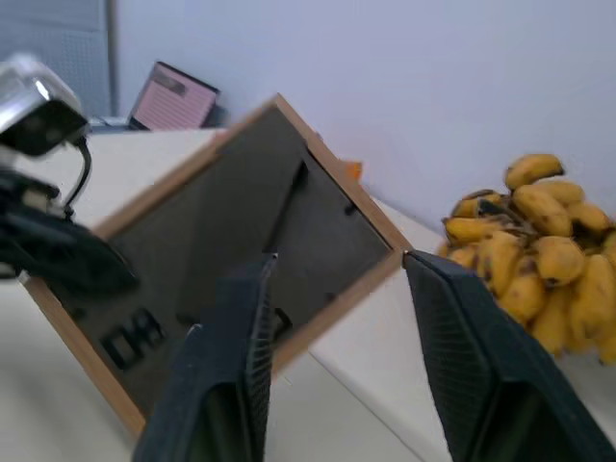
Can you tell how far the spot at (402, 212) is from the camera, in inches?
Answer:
27.7 in.
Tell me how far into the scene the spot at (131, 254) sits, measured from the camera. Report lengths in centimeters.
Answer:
21.4 cm.
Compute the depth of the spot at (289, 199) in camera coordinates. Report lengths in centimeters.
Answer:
22.1 cm.
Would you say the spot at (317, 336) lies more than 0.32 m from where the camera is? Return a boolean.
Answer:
False
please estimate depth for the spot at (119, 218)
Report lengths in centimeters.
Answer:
21.5 cm.
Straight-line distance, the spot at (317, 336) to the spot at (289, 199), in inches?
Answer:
3.1 in.
